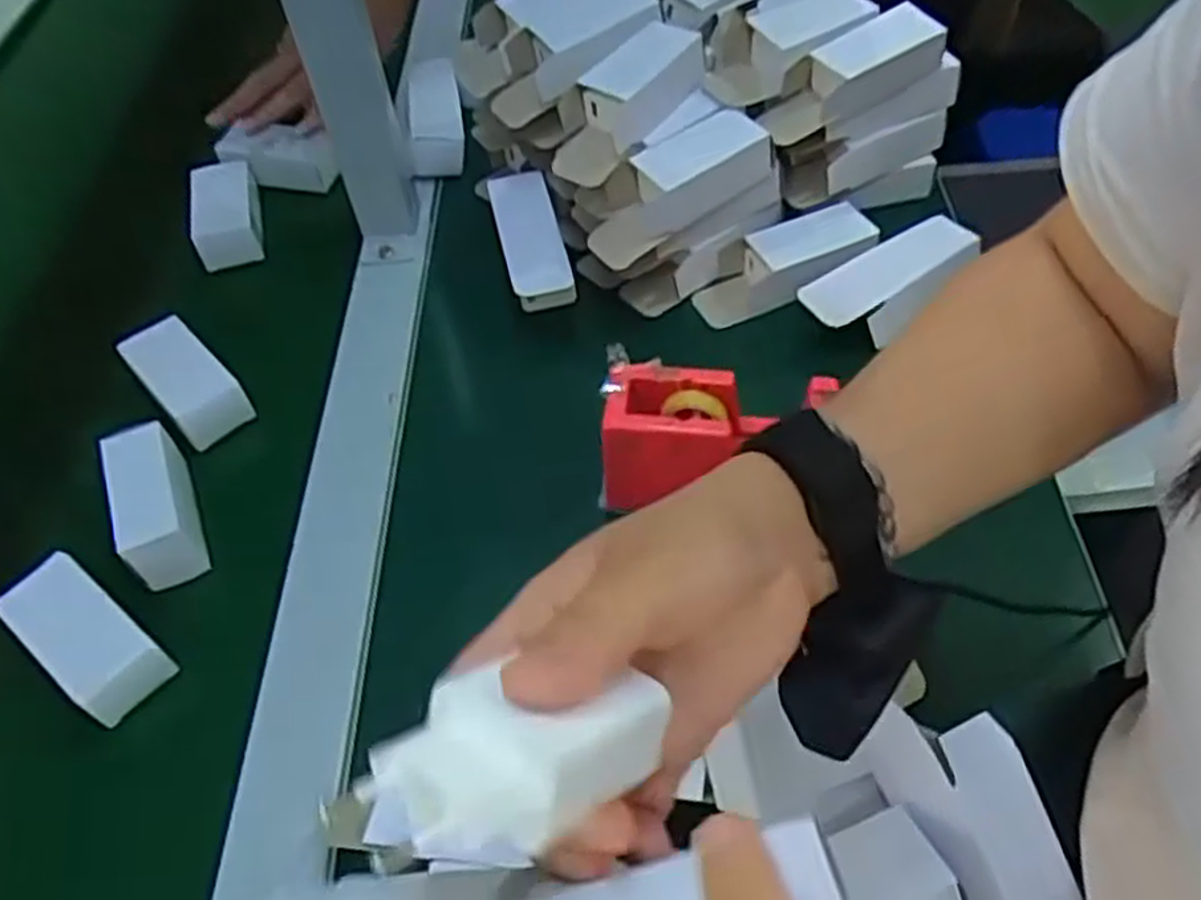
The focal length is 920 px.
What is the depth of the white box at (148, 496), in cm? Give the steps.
Edges: (131, 427), (169, 589)
Physical size ≈ 9.8 cm
Size in pixels = √((169 − 131)² + (589 − 427)²) = 166 px
Depth = focal length × physical size / size in pixels = 920 × 9.8 / 166 = 54.3 cm
